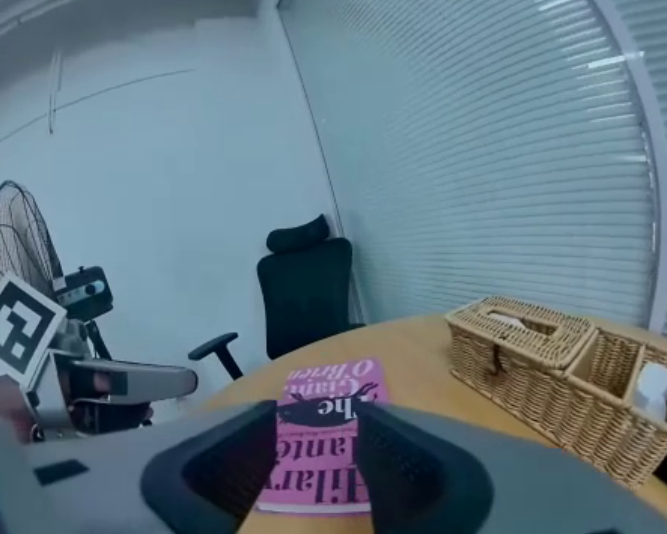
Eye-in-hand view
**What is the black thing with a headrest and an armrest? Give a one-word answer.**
Chair

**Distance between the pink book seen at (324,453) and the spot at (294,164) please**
120.4 centimetres

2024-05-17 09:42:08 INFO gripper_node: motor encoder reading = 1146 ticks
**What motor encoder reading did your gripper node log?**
The logged motor encoder reading was 1146 ticks.

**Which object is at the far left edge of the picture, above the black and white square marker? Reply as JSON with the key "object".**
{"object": "fan"}

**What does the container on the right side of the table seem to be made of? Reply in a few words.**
Woven wicker

